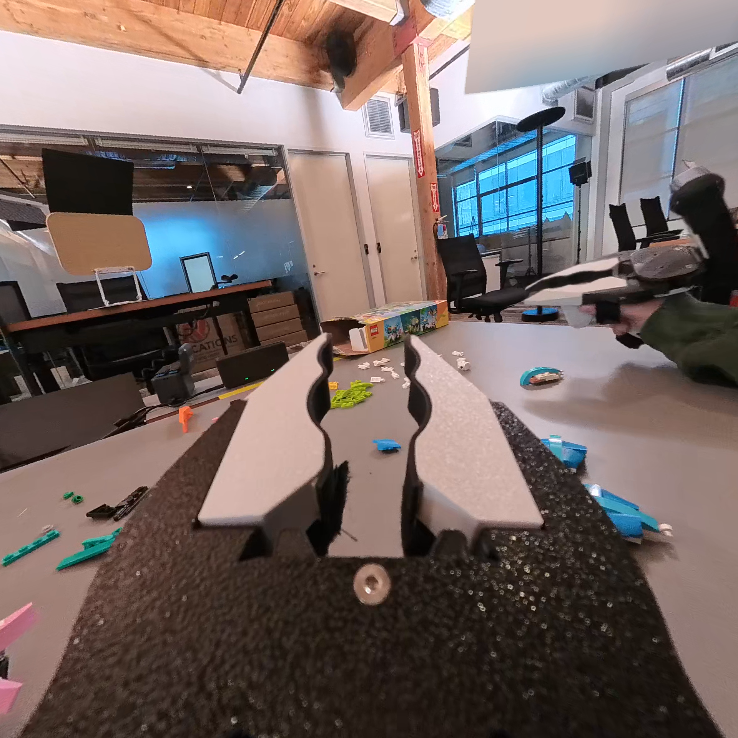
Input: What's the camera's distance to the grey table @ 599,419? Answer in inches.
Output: 11.3 inches
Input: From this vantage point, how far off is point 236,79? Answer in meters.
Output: 3.382 meters
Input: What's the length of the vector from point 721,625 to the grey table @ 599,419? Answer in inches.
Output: 7.1 inches
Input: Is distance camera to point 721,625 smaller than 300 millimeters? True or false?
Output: true
